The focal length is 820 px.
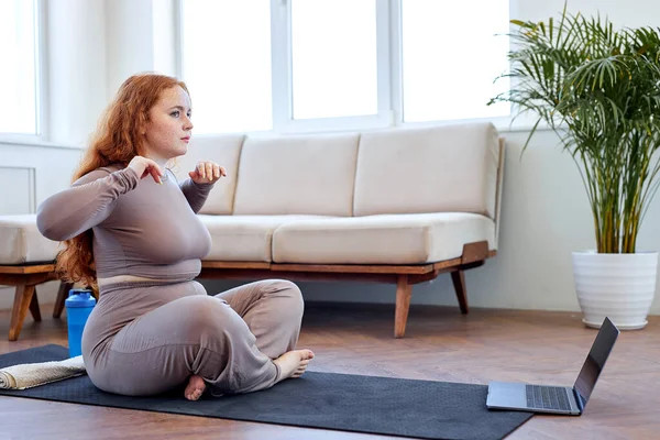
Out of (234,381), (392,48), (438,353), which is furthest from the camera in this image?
(392,48)

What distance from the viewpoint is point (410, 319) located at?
385 centimetres

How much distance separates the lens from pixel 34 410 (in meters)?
2.16

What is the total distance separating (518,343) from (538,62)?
1.23m

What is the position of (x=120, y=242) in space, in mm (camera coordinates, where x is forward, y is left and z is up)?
(2205, 561, -60)

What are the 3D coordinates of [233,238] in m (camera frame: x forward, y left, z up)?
(3.60, 0.42, -0.08)

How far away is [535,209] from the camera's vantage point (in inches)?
162

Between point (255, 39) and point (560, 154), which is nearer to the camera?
point (560, 154)

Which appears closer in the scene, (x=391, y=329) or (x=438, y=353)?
(x=438, y=353)

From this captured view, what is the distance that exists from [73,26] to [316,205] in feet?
6.30

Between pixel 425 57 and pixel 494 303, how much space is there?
1.38m

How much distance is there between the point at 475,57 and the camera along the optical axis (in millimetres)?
4355

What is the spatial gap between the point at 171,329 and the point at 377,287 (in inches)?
95.8

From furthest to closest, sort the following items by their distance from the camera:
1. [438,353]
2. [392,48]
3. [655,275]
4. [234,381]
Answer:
[392,48] > [655,275] > [438,353] > [234,381]

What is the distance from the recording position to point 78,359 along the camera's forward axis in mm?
2674

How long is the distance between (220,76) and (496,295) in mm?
2163

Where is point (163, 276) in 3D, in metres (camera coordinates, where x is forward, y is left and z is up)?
(2.24, 0.45, -0.15)

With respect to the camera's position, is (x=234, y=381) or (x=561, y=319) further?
(x=561, y=319)

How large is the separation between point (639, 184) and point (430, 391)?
5.77 ft

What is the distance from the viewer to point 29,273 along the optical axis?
3.48m

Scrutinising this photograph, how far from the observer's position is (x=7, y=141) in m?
4.31

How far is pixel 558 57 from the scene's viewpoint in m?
3.45

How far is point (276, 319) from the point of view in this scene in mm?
2367
